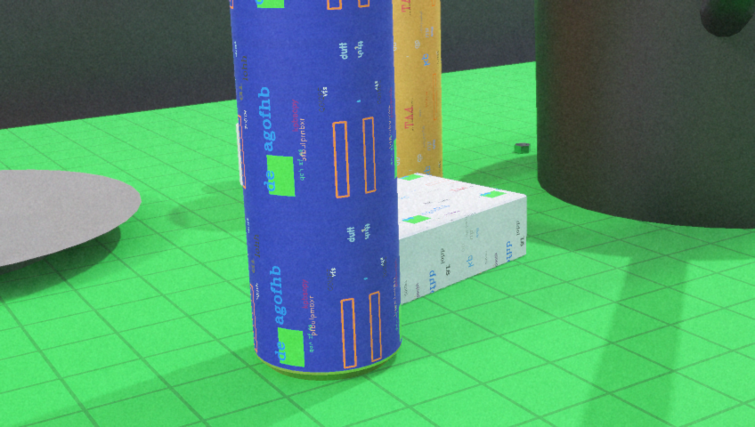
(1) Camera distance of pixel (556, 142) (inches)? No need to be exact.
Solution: Approximately 22 inches.
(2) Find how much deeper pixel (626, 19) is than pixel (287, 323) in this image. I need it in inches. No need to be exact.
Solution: The gap is 6 inches.
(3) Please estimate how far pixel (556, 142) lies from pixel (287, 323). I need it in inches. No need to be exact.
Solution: It comes to 10 inches.
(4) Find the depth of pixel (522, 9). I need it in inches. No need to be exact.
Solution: Its depth is about 47 inches.
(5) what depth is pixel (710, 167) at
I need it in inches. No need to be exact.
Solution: Maybe 19 inches.
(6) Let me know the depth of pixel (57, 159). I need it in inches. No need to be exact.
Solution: Close to 27 inches.
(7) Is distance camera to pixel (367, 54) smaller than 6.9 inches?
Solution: No
